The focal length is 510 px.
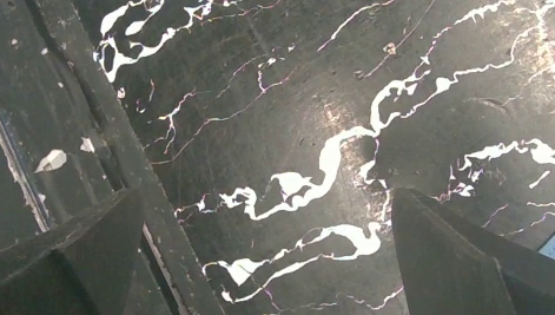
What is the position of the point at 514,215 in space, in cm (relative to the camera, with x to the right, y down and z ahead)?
(11.5, 2.8, 24.9)

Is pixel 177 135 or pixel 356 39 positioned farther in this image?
pixel 177 135

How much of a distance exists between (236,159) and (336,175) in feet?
0.200

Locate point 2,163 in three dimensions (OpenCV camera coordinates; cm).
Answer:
(-20.1, 0.4, 37.2)

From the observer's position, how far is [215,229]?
31.2 centimetres

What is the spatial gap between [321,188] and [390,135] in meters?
0.048

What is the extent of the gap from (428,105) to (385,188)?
0.048m

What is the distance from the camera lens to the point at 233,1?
29.2 centimetres

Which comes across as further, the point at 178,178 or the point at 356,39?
the point at 178,178

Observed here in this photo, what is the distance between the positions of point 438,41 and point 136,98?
7.33 inches

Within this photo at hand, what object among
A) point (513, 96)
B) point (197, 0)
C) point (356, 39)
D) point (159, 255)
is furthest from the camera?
point (159, 255)

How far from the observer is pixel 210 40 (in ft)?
0.986

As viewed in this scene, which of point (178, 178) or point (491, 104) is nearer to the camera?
point (491, 104)

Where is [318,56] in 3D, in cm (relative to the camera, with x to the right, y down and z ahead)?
(2.2, -5.5, 27.7)

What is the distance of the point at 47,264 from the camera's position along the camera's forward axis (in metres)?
0.090

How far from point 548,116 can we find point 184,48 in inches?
7.95

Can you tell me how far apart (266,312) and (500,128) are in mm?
165

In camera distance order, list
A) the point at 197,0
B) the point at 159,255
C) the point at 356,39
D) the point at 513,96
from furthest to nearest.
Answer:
the point at 159,255 → the point at 197,0 → the point at 356,39 → the point at 513,96

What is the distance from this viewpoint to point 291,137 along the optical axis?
28.8 cm

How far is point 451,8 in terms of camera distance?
0.249 metres

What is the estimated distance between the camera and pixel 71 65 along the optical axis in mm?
345

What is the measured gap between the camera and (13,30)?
0.362 m

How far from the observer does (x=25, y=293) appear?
8.0 centimetres
